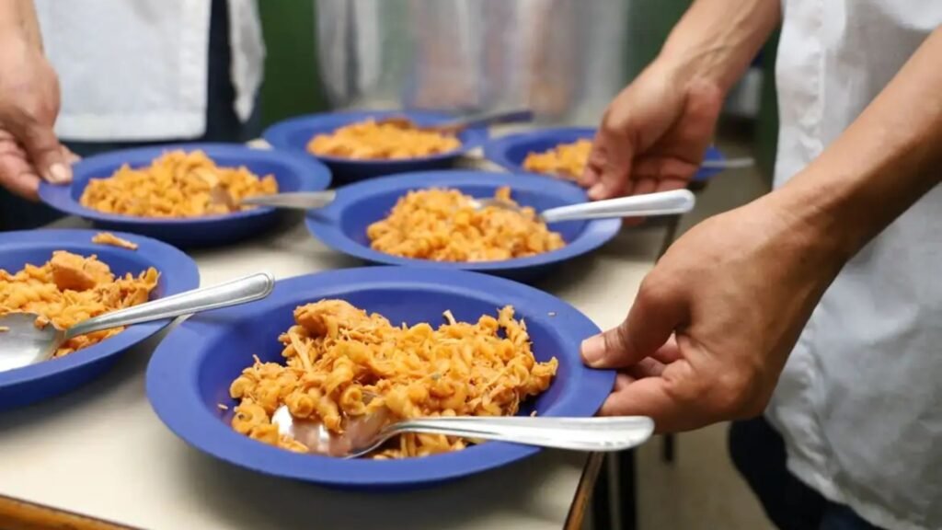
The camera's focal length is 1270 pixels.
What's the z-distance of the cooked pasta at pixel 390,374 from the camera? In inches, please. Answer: 24.4
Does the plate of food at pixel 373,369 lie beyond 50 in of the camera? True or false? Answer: false
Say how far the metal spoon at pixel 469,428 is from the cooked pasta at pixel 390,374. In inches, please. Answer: 2.7
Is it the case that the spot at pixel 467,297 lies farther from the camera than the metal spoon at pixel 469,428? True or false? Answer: true
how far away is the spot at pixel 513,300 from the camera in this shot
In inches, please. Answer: 27.2
